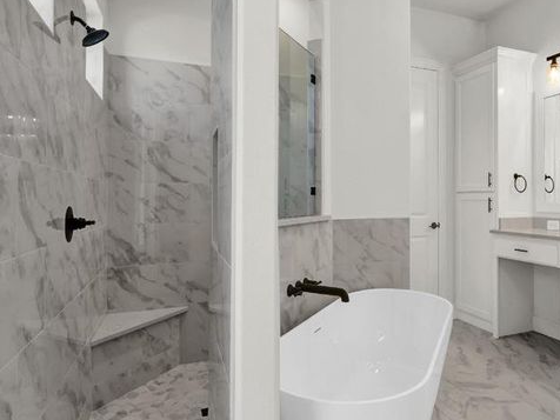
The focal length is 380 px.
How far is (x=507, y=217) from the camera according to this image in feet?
10.2

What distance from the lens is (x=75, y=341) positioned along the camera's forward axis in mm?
1963

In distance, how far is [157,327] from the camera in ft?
8.92

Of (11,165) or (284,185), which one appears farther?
(284,185)

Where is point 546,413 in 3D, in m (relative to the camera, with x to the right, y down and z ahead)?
(1.46, 1.11, 2.01)

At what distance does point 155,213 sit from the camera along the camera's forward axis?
2.92 metres

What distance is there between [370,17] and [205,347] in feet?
8.73

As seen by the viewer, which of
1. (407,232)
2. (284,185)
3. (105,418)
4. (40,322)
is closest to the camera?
(40,322)

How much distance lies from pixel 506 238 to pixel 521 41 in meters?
1.86

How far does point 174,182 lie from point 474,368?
251 centimetres

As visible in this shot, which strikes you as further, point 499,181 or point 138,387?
point 499,181

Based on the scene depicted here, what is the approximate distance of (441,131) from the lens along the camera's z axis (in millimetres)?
3522

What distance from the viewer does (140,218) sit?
2.89 meters

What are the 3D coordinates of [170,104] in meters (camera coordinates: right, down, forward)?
(-0.79, -0.79, 2.91)

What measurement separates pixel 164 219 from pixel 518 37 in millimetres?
3526

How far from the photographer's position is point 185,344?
2.90 m

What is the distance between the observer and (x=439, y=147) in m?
3.54

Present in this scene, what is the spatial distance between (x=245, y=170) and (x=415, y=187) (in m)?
2.95

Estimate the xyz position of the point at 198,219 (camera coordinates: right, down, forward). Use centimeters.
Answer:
(-59, 6, 298)

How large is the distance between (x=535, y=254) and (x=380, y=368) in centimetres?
158

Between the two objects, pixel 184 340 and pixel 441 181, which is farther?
pixel 441 181

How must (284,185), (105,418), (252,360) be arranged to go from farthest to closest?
(105,418)
(284,185)
(252,360)

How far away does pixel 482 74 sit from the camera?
3.19 m
